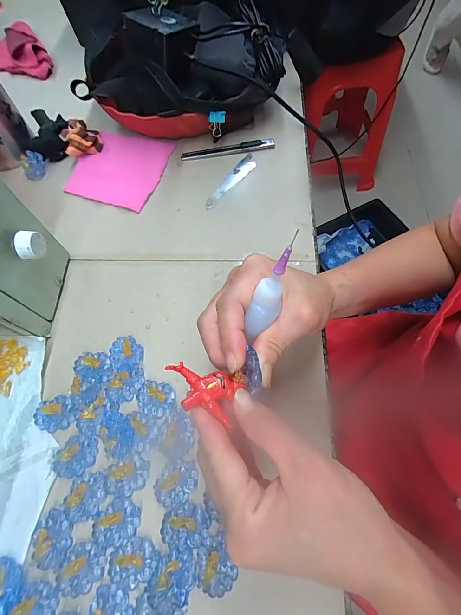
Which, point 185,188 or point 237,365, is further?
point 185,188

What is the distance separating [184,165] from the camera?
0.420 metres

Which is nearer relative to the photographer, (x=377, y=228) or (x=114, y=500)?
(x=114, y=500)

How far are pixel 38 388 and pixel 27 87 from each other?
52.3 centimetres

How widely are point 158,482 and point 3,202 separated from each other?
0.268 metres

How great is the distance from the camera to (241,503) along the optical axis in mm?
152

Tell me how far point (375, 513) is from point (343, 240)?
1.042m

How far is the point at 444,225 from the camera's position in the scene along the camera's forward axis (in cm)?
34.1

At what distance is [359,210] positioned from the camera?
104.4 centimetres

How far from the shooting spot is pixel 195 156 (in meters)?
0.421

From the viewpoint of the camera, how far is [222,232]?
36.9 cm

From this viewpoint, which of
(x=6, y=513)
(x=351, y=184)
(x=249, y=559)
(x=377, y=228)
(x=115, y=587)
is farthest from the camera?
(x=351, y=184)

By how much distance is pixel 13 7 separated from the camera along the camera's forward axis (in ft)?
2.071

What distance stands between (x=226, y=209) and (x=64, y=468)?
0.314m

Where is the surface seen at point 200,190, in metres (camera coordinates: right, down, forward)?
(-0.038, -0.147, 0.397)

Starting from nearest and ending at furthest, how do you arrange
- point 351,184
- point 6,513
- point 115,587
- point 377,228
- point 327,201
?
point 115,587 < point 6,513 < point 377,228 < point 351,184 < point 327,201

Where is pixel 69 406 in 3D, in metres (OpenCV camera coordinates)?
(-0.148, 0.091, 0.289)

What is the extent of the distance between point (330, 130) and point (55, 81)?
1.253 metres

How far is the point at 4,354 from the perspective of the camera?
29.7 centimetres

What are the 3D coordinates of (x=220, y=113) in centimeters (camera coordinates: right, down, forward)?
(-1.2, -23.6, 38.5)

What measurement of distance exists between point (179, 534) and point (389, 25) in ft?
3.827

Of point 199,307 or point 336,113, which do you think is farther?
point 336,113

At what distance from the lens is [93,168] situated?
41.4 cm
